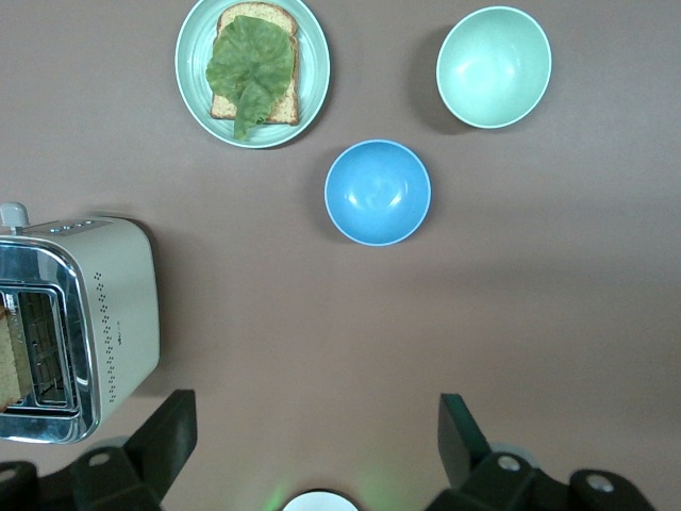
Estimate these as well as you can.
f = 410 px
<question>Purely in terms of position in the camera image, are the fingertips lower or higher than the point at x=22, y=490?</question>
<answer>higher</answer>
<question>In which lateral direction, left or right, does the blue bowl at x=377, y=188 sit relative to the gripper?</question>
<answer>right</answer>
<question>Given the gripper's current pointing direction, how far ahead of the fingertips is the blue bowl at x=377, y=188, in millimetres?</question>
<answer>415 mm</answer>
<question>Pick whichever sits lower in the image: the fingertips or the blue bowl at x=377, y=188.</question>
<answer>the fingertips</answer>
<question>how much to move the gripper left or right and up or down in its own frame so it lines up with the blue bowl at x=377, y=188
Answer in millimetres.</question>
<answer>right by 55 mm and up by 124 mm</answer>
